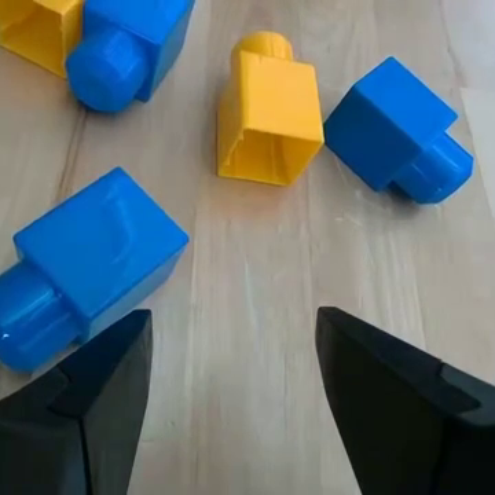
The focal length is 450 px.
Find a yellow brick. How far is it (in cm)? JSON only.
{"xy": [270, 110], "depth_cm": 15.7}
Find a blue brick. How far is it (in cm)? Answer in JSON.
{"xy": [92, 261], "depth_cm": 12.0}
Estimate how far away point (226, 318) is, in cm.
15.5
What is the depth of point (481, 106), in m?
0.239
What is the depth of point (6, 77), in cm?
17.5
